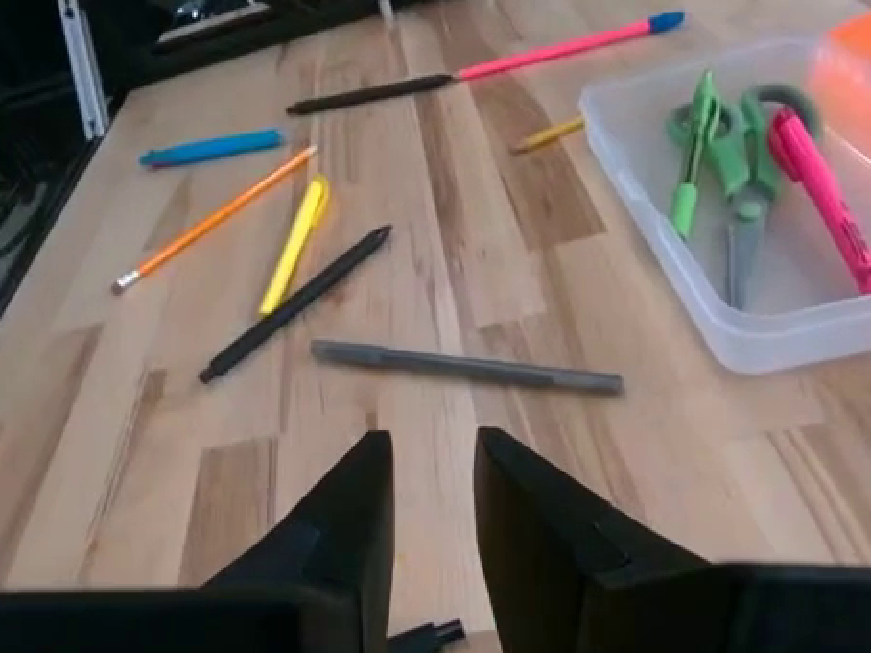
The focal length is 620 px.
How far forward of the tool tip is the pink pen near (795, 152), along the tool axis?
approximately 225 millimeters

How far should the hand move laterally to line up with the black pen near (254, 337)?
74 millimeters to the left

Should you shift left or right to be lined up with the pink pen near (795, 152)?
right

Is the green pen near (706, 104) found on the right side of the jaws from the camera's view?
yep

to point at the yellow pen near (313, 202) how must the gripper move in left right and up down
48 millimeters to the left; 0 millimeters up

